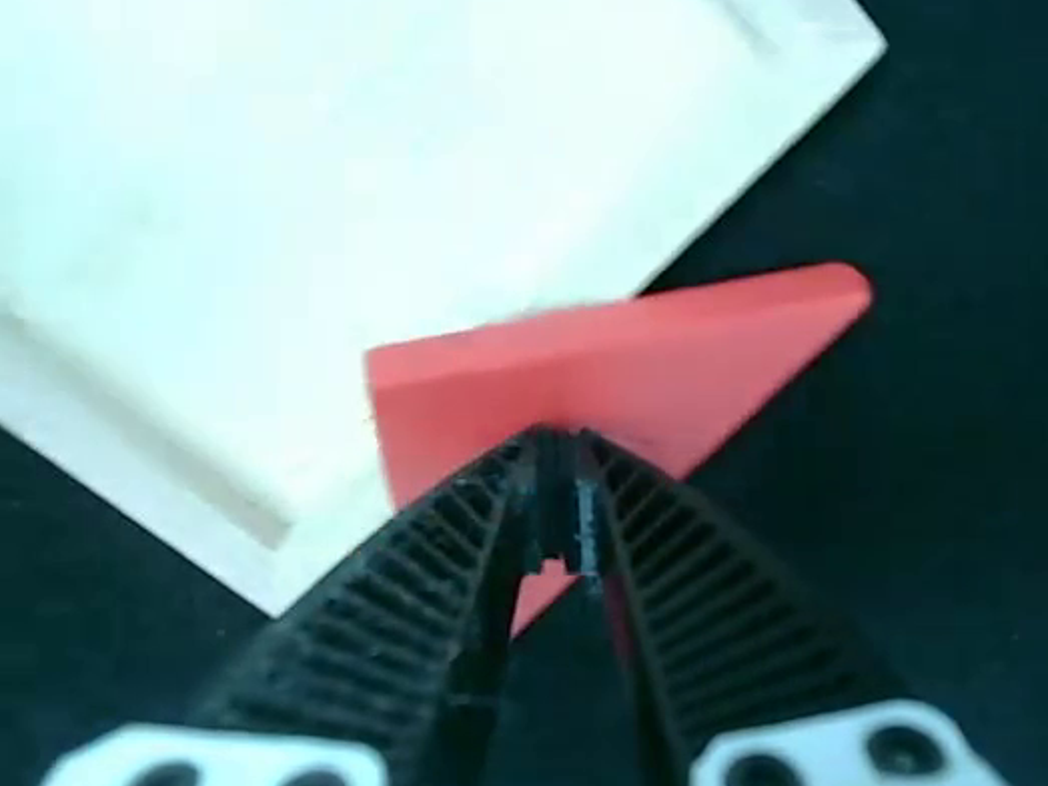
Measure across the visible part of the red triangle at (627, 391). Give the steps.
Actual size ≈ 6.2 cm
Opposite edges: (379, 436), (809, 359)
Apparent size = √((809 − 379)² + (436 − 359)²) = 437 px
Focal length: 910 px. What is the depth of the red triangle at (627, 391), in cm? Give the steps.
Distance = focal length × actual size ÷ apparent size = 910 × 6.2 ÷ 437 = 12.9 cm
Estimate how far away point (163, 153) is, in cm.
12.1
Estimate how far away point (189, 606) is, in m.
0.147
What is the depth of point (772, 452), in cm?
14.0
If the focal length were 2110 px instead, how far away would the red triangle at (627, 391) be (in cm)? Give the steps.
Distance = focal length × actual size ÷ apparent size = 2110 × 6.2 ÷ 437 = 29.9 cm
